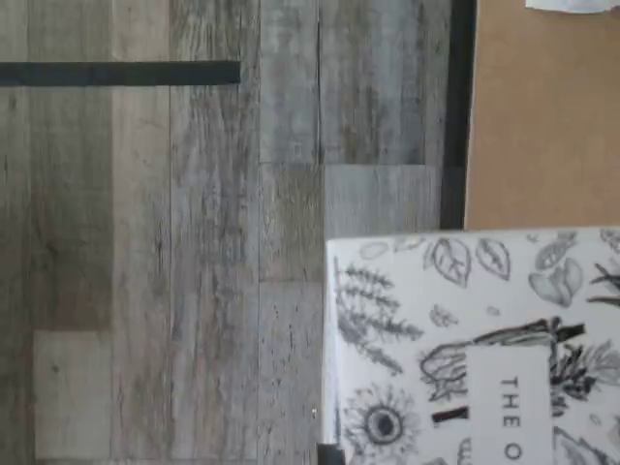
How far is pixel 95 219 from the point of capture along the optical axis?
47.4 centimetres

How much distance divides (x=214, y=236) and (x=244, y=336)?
0.282ft

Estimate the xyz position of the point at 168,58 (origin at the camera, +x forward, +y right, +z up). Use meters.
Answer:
(0.466, -0.119, 0.146)

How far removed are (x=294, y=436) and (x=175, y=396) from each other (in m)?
0.103

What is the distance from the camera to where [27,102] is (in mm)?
467

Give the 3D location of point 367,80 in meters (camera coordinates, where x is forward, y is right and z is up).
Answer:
(0.470, 0.040, 0.130)

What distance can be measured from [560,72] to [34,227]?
0.413m

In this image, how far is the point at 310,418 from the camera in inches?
19.22

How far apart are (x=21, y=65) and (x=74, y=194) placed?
0.108m

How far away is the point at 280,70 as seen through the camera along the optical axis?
18.41 inches

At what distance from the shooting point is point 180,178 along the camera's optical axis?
0.473m

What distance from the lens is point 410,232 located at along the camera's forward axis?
0.480m

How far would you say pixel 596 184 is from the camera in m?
0.407

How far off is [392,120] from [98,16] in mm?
247

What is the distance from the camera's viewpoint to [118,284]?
47.8 cm

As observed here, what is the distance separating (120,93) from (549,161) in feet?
1.080

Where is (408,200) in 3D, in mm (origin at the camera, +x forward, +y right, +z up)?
(478, 74, 35)

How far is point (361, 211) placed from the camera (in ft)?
1.568

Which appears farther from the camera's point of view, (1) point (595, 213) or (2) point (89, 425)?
(2) point (89, 425)

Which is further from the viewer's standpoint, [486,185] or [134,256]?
[134,256]

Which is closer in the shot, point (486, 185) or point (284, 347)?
point (486, 185)
